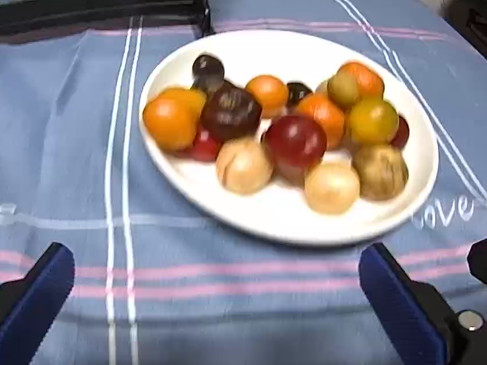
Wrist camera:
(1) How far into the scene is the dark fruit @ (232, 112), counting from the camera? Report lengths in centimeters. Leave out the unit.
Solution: 24.4
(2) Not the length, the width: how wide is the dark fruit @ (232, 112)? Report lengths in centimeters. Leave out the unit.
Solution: 4.0
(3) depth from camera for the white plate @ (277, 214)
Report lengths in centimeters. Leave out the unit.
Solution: 24.3
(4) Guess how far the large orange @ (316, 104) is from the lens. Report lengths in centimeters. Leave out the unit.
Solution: 26.7
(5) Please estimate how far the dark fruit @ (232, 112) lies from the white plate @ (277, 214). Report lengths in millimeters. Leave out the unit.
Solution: 77
